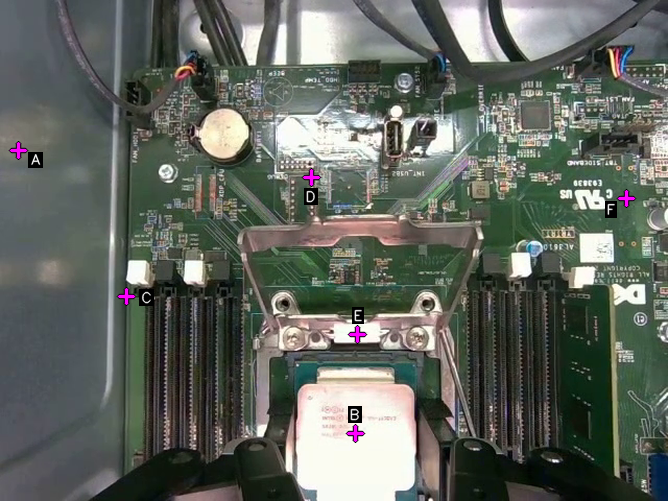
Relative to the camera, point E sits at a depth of 6.2 in.
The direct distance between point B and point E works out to 1.4 in.
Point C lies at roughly 6.4 in from the camera.
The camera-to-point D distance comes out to 6.5 in.
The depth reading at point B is 5.7 in.
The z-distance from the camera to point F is 6.4 in.
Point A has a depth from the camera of 4.5 in.
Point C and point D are 3.4 in apart.
